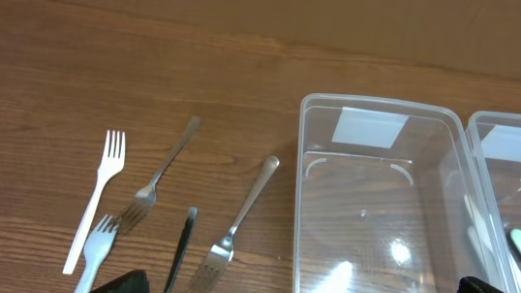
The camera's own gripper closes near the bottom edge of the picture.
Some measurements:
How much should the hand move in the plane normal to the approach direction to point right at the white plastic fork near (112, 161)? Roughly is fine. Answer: left by 24 cm; down by 8 cm
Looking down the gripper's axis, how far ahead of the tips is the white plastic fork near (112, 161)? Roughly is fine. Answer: 28 cm
